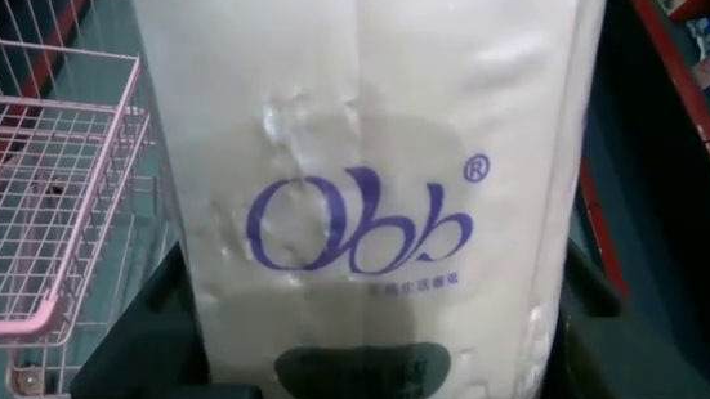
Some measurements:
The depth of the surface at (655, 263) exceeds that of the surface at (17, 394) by 20.8 cm.
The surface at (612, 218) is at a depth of 120.1 cm.
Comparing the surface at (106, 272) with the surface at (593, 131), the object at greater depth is the surface at (593, 131).
